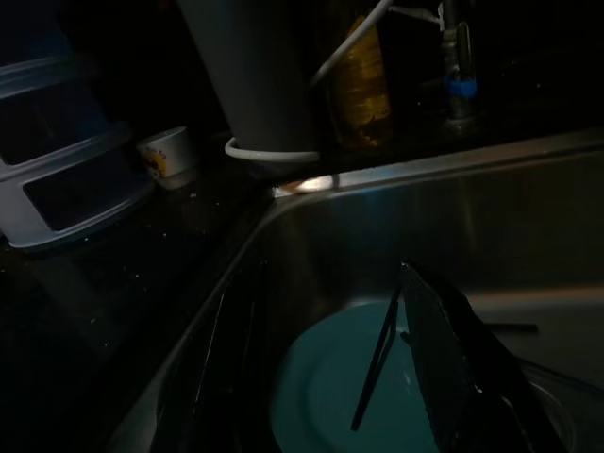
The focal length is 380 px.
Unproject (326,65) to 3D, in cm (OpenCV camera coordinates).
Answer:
(2.9, -17.6, 45.3)

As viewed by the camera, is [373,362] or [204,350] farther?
[373,362]

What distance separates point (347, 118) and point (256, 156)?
0.13 m

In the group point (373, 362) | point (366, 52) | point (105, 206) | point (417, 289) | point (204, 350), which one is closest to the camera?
point (204, 350)

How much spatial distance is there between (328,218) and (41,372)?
1.025 feet

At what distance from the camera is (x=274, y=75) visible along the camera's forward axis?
1.442 feet

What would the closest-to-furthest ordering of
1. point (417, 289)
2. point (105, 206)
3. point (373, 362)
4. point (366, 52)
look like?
point (417, 289), point (373, 362), point (366, 52), point (105, 206)

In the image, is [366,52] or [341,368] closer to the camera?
[341,368]

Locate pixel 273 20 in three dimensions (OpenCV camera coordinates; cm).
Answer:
(-3.1, -21.2, 41.9)

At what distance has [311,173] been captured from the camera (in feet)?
1.59

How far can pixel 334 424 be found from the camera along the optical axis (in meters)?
0.34

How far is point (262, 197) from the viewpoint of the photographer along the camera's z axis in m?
0.49

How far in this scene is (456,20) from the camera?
397mm

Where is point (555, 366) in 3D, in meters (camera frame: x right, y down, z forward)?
(0.254, 0.152, 0.379)

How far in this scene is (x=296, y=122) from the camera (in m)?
0.47

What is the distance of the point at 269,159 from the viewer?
456 millimetres

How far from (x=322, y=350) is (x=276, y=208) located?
0.573 feet

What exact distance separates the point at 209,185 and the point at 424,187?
29.9 cm

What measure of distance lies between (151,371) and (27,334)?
11.9 centimetres

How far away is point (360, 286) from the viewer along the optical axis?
0.49 m

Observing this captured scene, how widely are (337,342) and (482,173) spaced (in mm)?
235

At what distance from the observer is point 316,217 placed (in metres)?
0.47

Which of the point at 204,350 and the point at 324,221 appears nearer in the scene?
the point at 204,350
